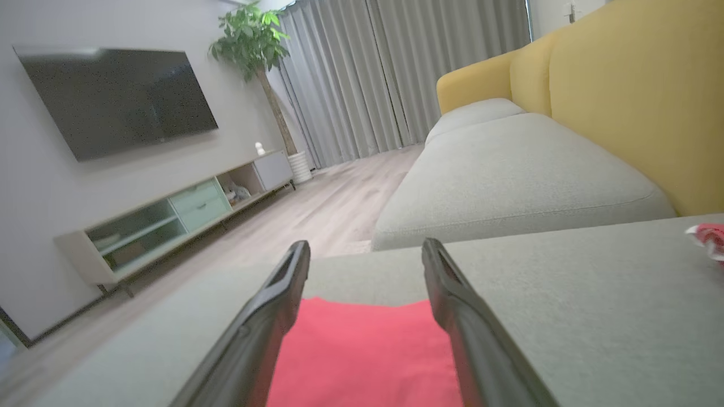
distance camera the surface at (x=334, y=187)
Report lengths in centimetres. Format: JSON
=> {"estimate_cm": 269.5}
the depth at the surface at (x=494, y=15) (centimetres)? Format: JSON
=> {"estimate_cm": 276.7}
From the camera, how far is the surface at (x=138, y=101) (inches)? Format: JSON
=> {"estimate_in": 80.4}
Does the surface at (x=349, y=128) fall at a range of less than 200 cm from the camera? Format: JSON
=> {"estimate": false}
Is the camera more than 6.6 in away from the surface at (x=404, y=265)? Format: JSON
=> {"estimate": true}
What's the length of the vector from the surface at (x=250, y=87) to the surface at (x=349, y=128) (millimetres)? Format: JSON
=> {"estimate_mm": 1292}
